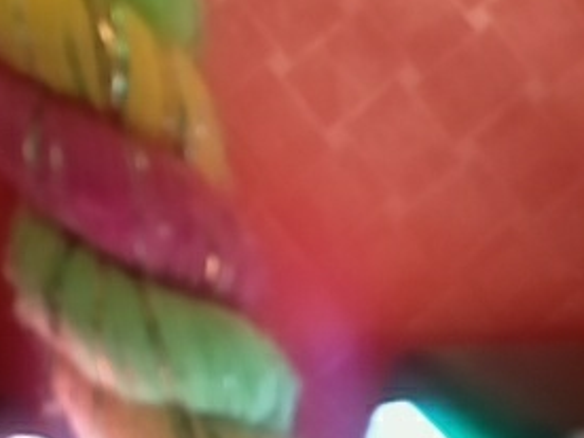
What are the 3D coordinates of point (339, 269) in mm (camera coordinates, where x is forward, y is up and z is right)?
(63, -5, 4)

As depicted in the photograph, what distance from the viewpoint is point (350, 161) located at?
2.44 inches

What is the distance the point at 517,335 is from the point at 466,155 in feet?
0.06

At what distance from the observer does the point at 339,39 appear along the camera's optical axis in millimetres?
61

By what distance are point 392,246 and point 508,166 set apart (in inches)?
0.50

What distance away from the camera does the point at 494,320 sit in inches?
2.58

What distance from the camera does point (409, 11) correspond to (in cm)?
6.1

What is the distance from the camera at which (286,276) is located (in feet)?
0.20

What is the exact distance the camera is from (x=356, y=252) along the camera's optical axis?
0.06m

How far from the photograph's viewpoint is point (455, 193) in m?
0.06

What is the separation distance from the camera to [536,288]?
0.07 meters

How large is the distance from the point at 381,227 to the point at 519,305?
0.58 inches

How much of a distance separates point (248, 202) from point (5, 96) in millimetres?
22

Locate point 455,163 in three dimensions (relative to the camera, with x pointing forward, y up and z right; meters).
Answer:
(0.063, 0.005, 0.015)
